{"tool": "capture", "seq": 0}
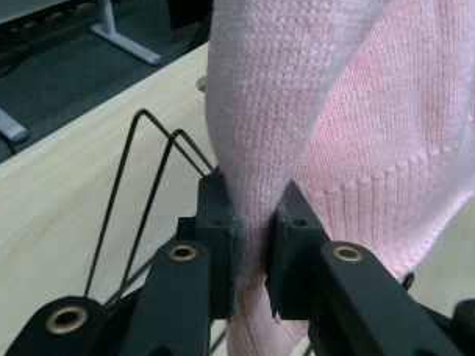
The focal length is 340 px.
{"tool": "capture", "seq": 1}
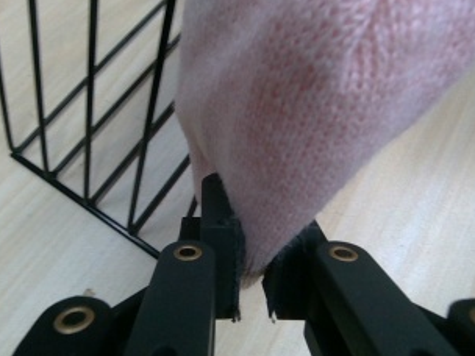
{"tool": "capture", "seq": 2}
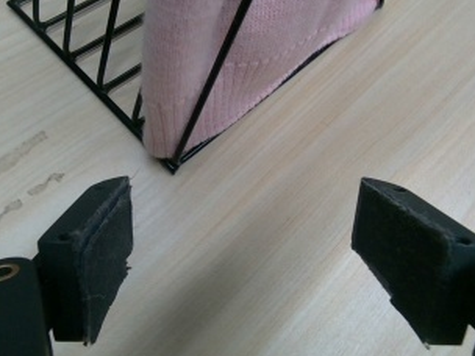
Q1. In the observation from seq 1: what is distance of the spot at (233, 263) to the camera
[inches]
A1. From where the picture was taken, the spot at (233, 263) is about 3.2 inches away.

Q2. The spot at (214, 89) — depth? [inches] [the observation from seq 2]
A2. Seen from the camera, the spot at (214, 89) lies at a depth of 6.1 inches.

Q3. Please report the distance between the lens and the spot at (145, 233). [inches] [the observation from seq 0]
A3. The distance from the camera to the spot at (145, 233) is 13.4 inches.

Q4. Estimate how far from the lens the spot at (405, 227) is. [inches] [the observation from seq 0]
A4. The distance between the lens and the spot at (405, 227) is 7.1 inches.

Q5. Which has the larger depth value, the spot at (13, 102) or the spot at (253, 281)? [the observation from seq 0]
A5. Comparing how far the spot at (13, 102) and the spot at (253, 281) are from the camera, the farther is the spot at (13, 102).

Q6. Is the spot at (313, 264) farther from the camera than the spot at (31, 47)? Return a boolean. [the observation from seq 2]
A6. False

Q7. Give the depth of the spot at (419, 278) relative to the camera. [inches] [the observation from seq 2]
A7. The picture puts the spot at (419, 278) at a depth of 3.1 inches.

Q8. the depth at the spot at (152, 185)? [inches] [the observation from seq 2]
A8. The spot at (152, 185) has a depth from the camera of 6.7 inches.

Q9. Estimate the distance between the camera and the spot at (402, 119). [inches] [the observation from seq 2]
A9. In camera coordinates, the spot at (402, 119) has a depth of 8.1 inches.

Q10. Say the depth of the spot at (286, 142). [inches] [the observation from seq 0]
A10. From where the picture was taken, the spot at (286, 142) is about 3.0 inches away.

